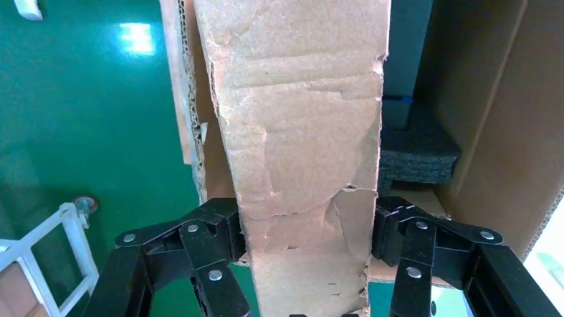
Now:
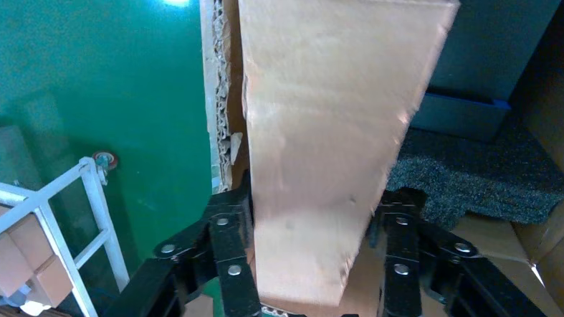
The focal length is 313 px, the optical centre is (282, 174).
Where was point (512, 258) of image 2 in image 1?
[433, 214]
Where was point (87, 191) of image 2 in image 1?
[69, 237]
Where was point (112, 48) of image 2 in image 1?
[85, 97]
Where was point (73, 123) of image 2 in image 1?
[49, 173]
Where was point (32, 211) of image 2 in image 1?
[15, 261]
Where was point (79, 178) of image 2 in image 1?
[61, 224]
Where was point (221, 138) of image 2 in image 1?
[194, 127]
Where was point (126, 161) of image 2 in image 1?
[106, 202]
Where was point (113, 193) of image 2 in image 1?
[95, 237]
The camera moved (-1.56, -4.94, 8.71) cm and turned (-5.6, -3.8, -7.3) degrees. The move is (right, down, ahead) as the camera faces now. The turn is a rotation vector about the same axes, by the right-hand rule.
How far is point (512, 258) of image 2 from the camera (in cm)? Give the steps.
In image 1: (433, 214)
Lens distortion: small
With the camera's turn undone = (433, 214) rotated by (5.6, 3.8, 7.3) degrees = (453, 205)
Parallax in x = 453 − 512 = -59 px
Pixels from centre = 453 − 282 = 171 px
Depth = (focal length × move right − pixels from centre × move ahead) ÷ parallax = (313 × (-1.56) − 171 × 8.71) ÷ (-59) = (-488.28 − 1489.41) ÷ (-59) = -1977.69 ÷ (-59) = 33.5 cm
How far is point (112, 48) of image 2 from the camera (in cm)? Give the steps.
In image 1: (85, 97)
Lens distortion: small
With the camera's turn undone = (85, 97) rotated by (5.6, 3.8, 7.3) degrees = (120, 44)
Parallax in x = 120 − 112 = 8 px, too small to triangulate
Depth by eye ≈ 115.8 cm
